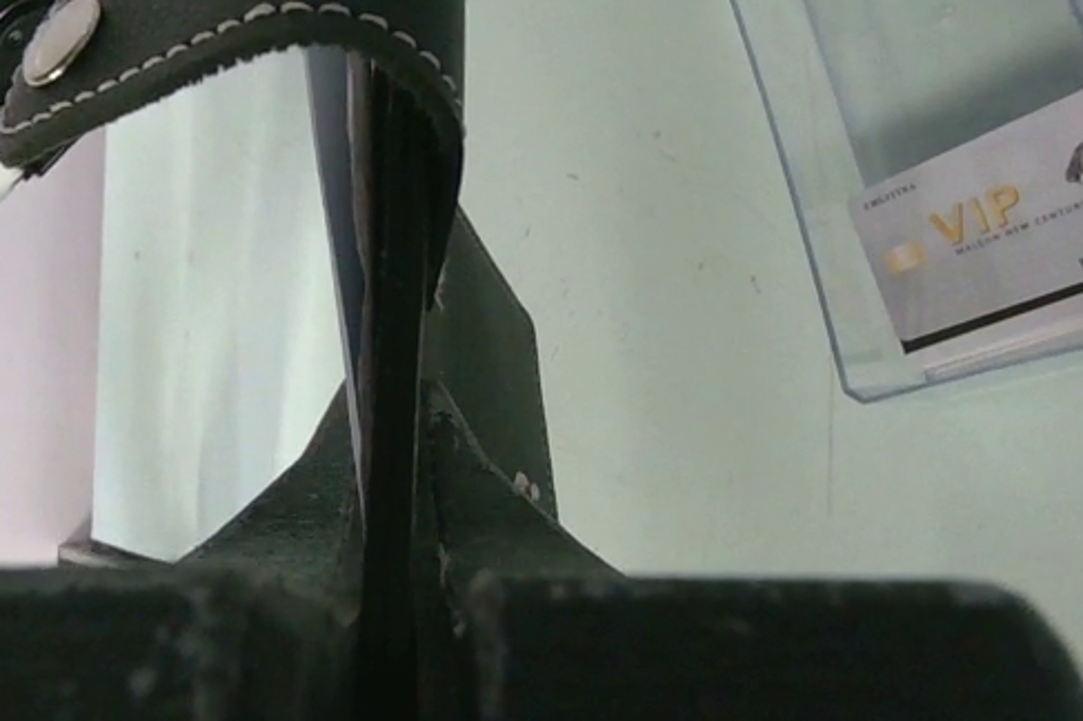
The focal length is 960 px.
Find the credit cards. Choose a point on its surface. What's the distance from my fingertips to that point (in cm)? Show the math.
Where the fingertips would meet: at (398, 395), depth ≈ 14.9 cm
Credit cards: at (1021, 245), depth ≈ 30.6 cm
Ahead = object depth − fingertip depth = 30.6 − 14.9 = 15.7 cm
Right of the fingertips ≈ 20.0 cm
Down from the fingertips ≈ -3.0 cm
Distance = √(ahead² + right² + down²) = √(15.7² + 20.0² + (-3.0)²) = 25.6 cm
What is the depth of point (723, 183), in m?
0.40
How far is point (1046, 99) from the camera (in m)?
0.31
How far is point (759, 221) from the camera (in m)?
0.39
